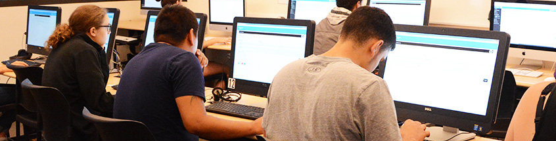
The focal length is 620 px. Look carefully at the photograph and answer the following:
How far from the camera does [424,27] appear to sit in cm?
212

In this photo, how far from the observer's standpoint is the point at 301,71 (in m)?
1.71

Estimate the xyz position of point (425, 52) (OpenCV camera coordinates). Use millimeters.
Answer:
(505, -61, 2098)

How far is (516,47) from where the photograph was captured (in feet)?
12.4

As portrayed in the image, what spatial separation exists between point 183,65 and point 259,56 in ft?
1.83

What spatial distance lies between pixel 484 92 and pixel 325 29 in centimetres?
198

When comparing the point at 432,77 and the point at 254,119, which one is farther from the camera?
the point at 254,119

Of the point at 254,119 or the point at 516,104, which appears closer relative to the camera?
the point at 254,119

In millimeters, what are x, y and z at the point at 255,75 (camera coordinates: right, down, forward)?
(-95, 20, 2737)

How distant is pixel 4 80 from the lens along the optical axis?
19.9ft

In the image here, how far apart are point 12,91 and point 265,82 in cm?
233

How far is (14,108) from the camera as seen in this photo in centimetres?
423

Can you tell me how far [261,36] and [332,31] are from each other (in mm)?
1185

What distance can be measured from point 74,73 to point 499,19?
254cm

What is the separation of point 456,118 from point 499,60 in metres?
0.24

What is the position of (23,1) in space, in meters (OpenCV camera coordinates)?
(-2.32, -0.63, 5.86)

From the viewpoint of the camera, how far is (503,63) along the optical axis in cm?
192

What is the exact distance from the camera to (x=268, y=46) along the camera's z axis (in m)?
2.69

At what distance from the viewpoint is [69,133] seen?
284 cm

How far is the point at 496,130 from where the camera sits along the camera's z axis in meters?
3.01

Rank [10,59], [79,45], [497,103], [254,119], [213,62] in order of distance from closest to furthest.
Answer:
[497,103], [254,119], [79,45], [10,59], [213,62]

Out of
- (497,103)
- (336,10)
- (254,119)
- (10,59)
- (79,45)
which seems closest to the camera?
(497,103)

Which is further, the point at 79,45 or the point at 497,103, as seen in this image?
the point at 79,45
